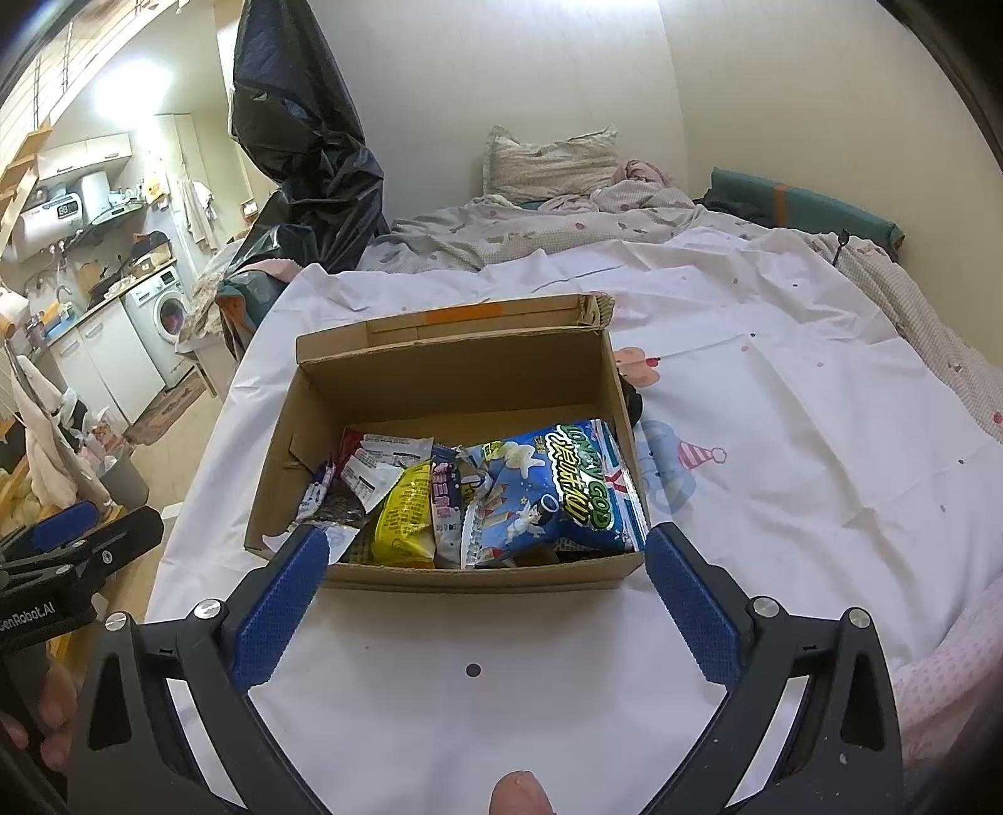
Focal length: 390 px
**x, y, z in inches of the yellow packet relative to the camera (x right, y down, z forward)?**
[-2.2, 3.2, 9.6]

